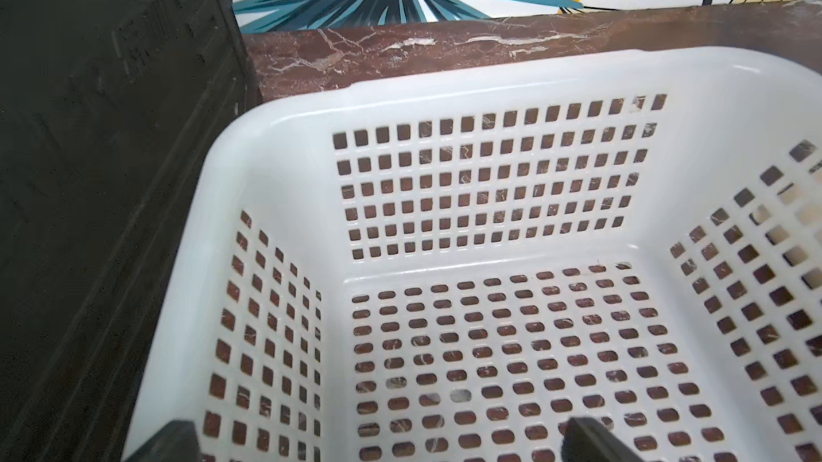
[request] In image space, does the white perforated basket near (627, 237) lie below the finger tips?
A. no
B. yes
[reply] A
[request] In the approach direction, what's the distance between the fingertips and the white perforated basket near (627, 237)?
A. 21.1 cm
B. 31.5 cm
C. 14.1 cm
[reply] C
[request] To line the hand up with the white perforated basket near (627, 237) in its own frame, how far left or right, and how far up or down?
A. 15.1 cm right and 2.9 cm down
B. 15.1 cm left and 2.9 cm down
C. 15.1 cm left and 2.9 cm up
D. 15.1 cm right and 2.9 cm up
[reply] A
